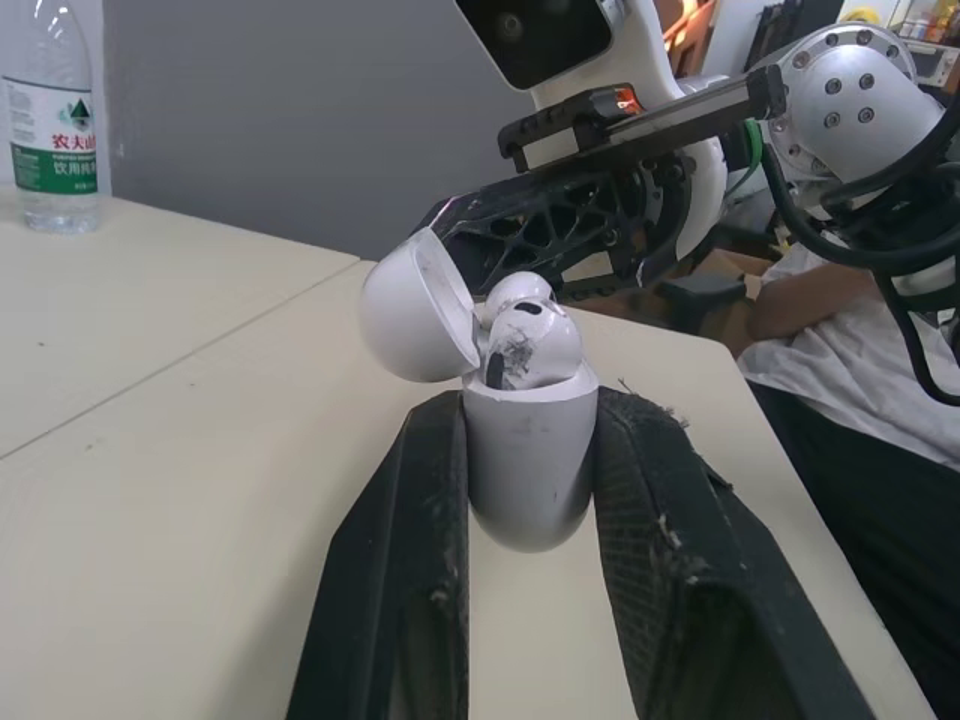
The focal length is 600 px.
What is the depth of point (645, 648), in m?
0.07
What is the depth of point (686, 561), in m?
0.06
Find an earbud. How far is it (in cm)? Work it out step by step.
Location: (534, 351)
Edges: (489, 344), (581, 344)
Apparent size = 581 - 489 = 92 px
True size ≈ 1.3 cm
Distance = focal length × true size / apparent size = 600 × 1.3 / 92 = 8.5 cm
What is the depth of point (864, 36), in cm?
21.9
